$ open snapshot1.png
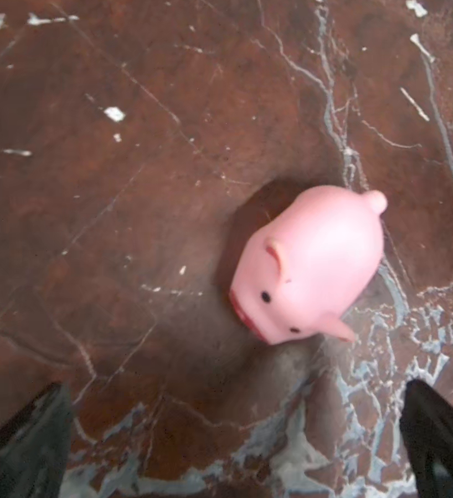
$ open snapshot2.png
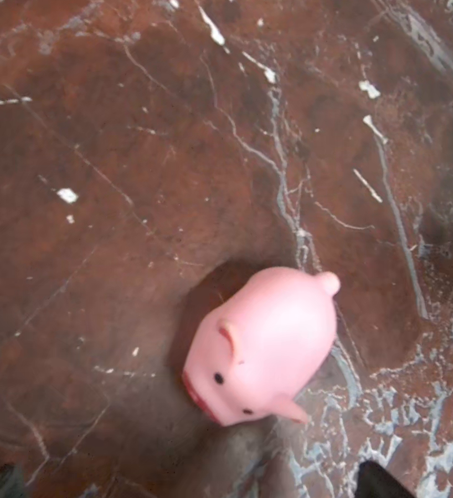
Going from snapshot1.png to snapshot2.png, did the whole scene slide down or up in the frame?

Down.

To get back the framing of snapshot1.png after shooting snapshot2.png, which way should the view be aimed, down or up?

Down.

